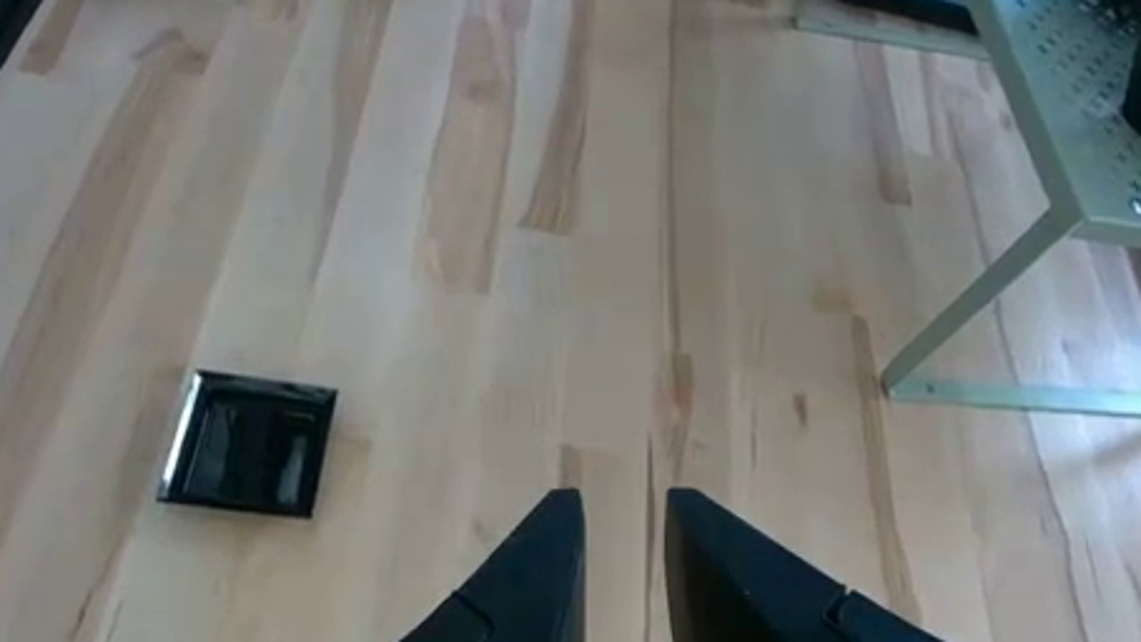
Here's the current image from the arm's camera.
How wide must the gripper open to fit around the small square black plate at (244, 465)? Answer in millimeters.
About 62 millimeters, judging by the image.
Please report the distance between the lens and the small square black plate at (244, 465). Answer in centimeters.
It's about 34.8 centimeters away.
